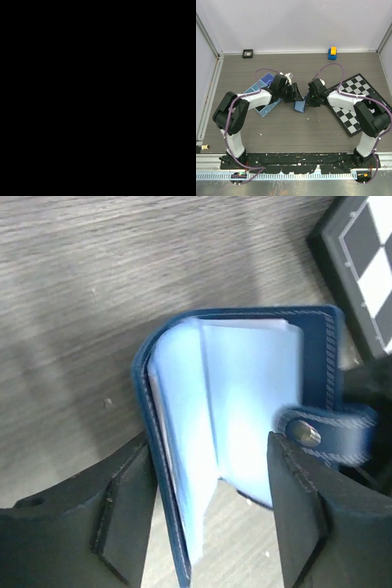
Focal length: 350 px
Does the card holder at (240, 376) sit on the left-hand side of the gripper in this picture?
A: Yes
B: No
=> B
